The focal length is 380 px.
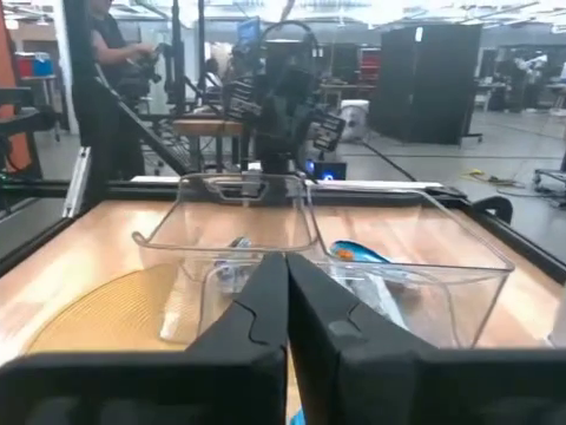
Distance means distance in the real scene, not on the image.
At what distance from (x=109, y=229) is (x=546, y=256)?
65.7 cm

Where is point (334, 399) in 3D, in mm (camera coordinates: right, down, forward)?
(8, 31, 63)

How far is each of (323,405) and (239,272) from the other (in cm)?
25.7

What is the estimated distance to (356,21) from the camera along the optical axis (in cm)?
481.2

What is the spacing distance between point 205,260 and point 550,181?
15.504 feet

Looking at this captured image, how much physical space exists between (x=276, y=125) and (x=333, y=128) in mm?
96

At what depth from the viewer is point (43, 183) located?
2.633 ft

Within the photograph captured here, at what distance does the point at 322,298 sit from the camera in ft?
0.253

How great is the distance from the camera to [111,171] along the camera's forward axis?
77.8 cm

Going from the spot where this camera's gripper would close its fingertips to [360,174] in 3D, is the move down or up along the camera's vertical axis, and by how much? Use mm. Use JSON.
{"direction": "up", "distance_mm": 439}

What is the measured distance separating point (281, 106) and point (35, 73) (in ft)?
14.187

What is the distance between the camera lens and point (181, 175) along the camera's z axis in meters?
0.745

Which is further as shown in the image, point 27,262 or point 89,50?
point 89,50

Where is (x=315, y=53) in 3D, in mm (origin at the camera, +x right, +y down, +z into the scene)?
(49, -247, 594)

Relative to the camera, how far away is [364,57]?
4972 mm

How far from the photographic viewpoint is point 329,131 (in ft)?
1.982

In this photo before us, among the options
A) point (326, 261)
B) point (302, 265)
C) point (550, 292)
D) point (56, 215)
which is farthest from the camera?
point (56, 215)

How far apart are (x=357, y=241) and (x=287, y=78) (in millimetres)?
275

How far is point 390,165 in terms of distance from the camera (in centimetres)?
461.8

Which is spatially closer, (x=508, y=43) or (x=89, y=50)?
(x=89, y=50)

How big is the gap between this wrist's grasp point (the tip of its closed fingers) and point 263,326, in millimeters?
45

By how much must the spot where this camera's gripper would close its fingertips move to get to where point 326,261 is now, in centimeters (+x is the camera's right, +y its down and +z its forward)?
(3.3, 2.1, 20.0)

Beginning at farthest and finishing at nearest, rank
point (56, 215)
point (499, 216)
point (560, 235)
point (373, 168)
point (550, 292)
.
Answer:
1. point (373, 168)
2. point (560, 235)
3. point (499, 216)
4. point (56, 215)
5. point (550, 292)

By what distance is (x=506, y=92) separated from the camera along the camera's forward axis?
16.713ft

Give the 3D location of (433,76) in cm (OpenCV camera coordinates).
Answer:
(192.6, -176.1, 504.6)

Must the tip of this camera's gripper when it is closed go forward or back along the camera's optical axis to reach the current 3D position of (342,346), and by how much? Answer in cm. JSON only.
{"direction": "back", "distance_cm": 4.9}
